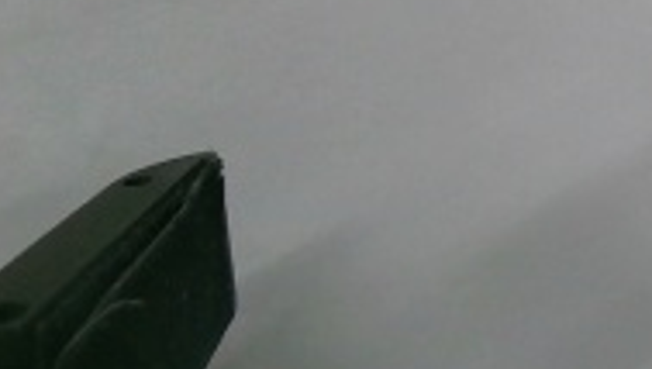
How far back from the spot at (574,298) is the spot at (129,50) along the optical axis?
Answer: 2.1 cm
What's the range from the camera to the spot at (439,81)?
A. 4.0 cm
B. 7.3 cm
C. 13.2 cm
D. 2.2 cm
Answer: C.
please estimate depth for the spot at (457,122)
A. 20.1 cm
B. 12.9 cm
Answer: B.
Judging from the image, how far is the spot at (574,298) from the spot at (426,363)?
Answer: 2.6 cm
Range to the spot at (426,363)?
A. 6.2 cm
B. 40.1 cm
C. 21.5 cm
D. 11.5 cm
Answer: D.
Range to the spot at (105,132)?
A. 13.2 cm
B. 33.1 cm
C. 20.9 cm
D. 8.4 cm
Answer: A.
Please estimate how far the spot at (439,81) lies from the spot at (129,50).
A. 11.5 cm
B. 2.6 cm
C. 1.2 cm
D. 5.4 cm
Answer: D.
